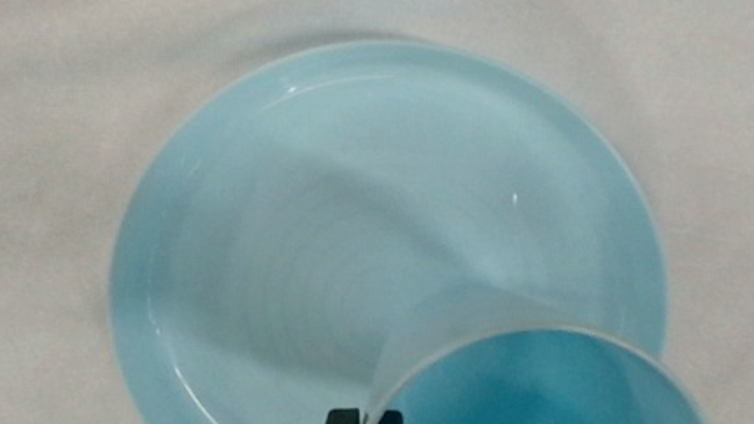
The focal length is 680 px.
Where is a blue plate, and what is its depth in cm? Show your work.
Pixel: (358, 181)
Edges: (113, 334), (615, 155)
Size in pixels = sqrt((615 - 113)^2 + (334 - 155)^2) = 533 px
Real size: about 18.6 cm
Depth = focal length * real size / size in pixels = 680 * 18.6 / 533 = 23.7 cm
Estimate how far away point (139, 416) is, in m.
0.26
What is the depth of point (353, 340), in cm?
24.1
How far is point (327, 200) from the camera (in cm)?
22.7
